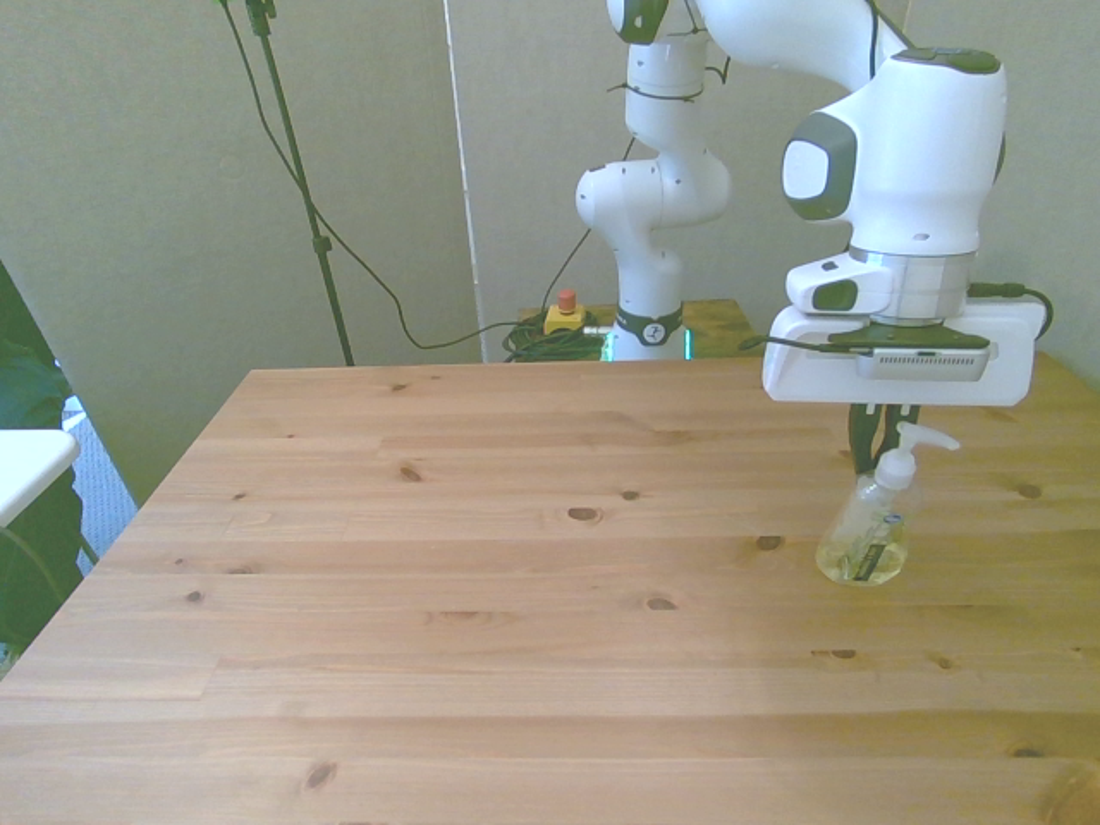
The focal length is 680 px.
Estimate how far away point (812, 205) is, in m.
0.547
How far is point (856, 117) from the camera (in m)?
0.506
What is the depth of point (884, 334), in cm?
53.0
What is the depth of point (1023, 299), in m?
0.517
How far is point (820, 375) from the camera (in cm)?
55.0
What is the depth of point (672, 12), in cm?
78.1
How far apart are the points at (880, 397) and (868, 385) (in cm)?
1.6
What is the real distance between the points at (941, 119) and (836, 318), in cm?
14.7
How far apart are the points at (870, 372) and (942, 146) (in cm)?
17.1
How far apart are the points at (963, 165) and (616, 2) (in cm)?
49.4
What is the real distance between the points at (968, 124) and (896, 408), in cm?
21.7
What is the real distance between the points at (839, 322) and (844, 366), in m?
0.042
